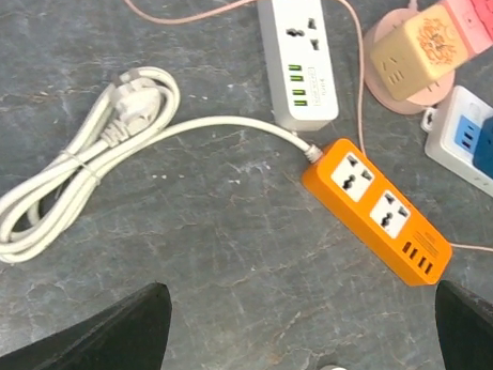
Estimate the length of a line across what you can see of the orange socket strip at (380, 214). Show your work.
Real size ≈ 5.5 cm
Endpoints: (359, 236), (401, 195)
Size in pixels = √((401 - 359)² + (236 - 195)²) = 59 px
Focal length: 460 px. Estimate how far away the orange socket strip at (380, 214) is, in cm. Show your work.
Distance from the camera = focal length · real size / size in pixels = 460 · 5.5 / 59 = 42.9 cm
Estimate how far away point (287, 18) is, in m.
0.397
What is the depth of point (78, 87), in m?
0.346
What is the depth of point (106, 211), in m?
0.345
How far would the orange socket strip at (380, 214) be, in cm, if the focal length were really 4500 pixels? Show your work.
Distance from the camera = focal length · real size / size in pixels = 4500 · 5.5 / 59 = 419.5 cm
